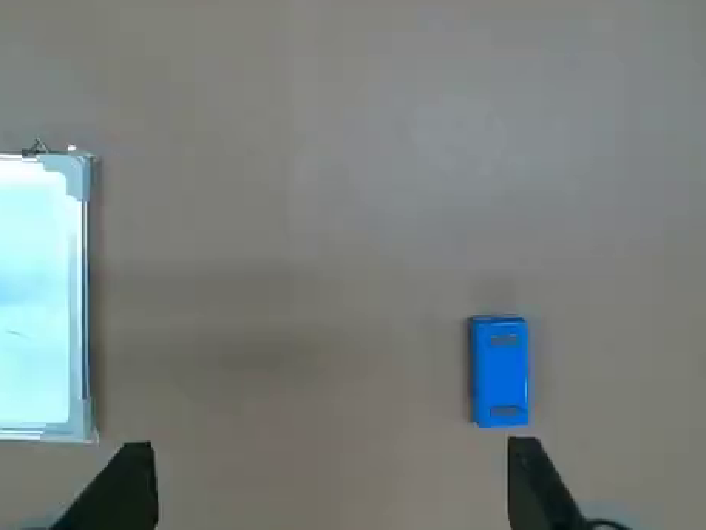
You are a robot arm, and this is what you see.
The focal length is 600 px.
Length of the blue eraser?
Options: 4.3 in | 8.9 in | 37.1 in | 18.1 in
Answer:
4.3 in
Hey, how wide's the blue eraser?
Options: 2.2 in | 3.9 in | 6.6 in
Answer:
2.2 in
